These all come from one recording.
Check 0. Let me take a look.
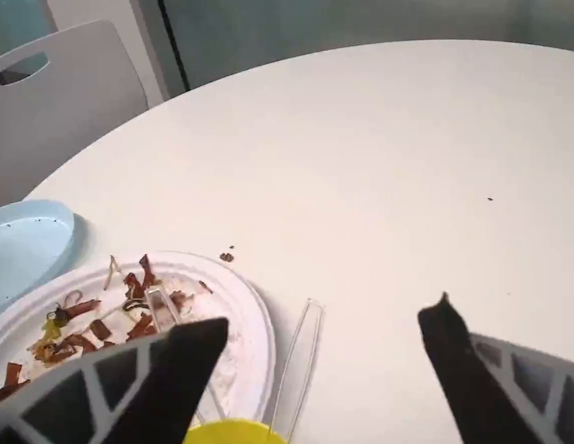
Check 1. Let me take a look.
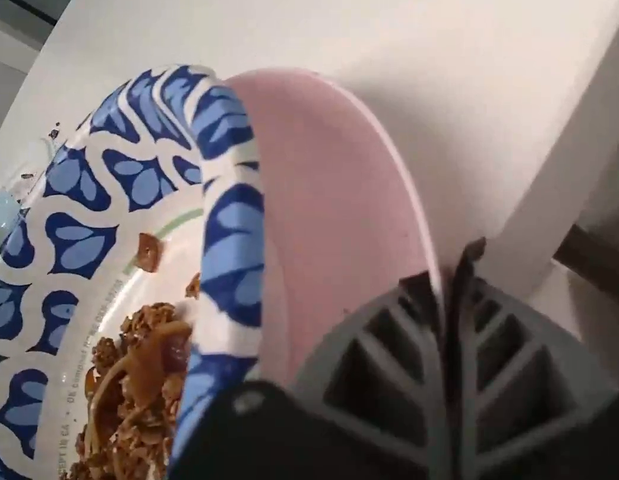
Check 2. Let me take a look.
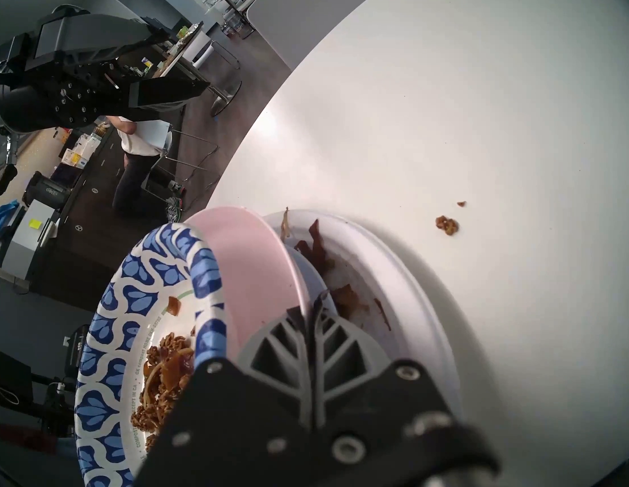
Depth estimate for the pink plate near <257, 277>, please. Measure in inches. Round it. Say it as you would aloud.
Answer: seven inches
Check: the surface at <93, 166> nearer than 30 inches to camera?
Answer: no
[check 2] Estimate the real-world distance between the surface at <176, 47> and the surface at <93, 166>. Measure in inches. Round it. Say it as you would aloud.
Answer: seventy inches
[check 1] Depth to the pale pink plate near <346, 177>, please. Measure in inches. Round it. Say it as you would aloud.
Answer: six inches
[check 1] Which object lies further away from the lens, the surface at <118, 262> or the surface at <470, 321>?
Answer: the surface at <118, 262>
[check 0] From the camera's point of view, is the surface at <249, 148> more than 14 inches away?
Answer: yes
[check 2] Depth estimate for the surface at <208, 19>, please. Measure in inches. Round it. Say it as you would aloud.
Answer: one hundred seventy-five inches
